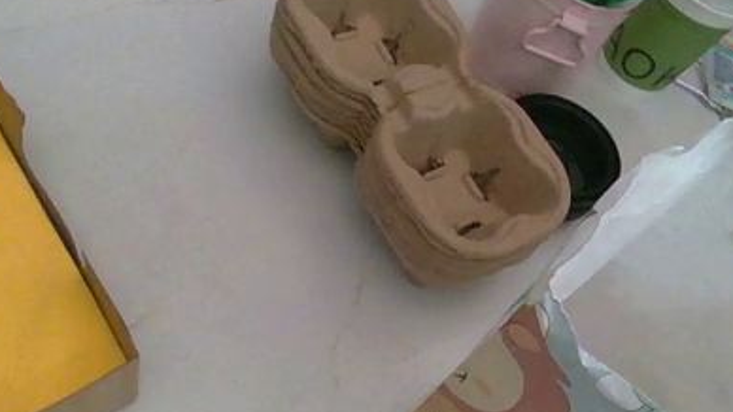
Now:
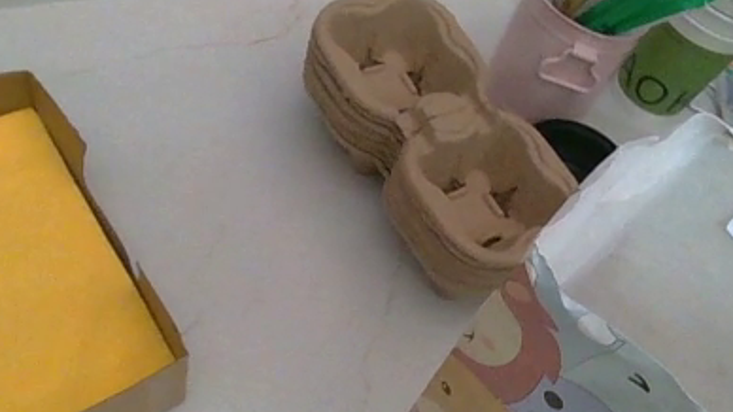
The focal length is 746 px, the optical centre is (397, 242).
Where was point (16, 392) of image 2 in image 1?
out of view
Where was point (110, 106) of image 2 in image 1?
[55, 69]
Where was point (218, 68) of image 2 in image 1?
[175, 29]
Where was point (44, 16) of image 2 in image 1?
out of view
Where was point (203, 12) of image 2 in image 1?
out of view
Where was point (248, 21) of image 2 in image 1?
out of view
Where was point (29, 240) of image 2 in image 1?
out of view
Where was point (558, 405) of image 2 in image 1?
out of view
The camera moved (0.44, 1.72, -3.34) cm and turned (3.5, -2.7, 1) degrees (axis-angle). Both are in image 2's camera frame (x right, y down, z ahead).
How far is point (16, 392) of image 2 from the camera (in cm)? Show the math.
Same point in image 1: out of view, so can't triangulate
Depth by eye ~ 36.4 cm
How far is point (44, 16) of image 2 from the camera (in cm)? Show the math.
Same point in image 1: out of view, so can't triangulate
Depth by eye ~ 52.8 cm
